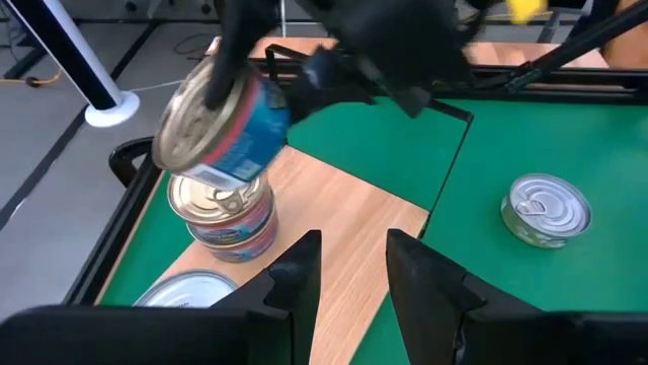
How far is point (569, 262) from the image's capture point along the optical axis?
1.178 feet

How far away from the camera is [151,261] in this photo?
1.238ft

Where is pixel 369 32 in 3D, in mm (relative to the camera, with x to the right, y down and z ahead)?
(16, -59, 126)

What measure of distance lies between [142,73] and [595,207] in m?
2.312

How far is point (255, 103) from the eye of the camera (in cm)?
18.2

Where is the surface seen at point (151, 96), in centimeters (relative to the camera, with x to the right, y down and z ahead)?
(-100.5, -51.0, 186.6)

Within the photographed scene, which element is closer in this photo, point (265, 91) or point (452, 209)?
point (265, 91)

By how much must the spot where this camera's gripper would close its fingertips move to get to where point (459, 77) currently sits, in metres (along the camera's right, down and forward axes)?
(0.049, -0.068, 0.037)

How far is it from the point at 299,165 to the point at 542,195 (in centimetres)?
28.5

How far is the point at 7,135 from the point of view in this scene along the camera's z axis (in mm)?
1731

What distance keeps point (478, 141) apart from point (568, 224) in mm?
164

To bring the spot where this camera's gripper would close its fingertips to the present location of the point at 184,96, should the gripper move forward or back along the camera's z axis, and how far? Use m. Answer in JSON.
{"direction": "forward", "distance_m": 0.084}

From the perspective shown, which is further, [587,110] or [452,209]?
[587,110]

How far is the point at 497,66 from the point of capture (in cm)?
54.5

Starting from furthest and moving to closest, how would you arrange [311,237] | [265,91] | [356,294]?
[356,294] > [265,91] > [311,237]

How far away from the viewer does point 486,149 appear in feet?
1.510

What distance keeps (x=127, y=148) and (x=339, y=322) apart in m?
0.369

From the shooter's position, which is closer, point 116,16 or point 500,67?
point 500,67

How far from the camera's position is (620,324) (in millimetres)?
35

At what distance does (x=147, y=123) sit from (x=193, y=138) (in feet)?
5.937

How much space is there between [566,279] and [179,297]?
1.242 ft

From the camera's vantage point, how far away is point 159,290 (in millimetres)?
214

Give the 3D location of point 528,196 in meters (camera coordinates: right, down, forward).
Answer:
(0.232, 0.012, 0.376)

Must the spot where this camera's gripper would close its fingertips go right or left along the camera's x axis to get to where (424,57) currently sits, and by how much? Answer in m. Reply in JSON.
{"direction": "right", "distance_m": 0.030}

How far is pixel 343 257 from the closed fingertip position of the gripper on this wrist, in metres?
0.220

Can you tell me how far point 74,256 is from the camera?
1.297 m

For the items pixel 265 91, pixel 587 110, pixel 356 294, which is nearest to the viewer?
pixel 265 91
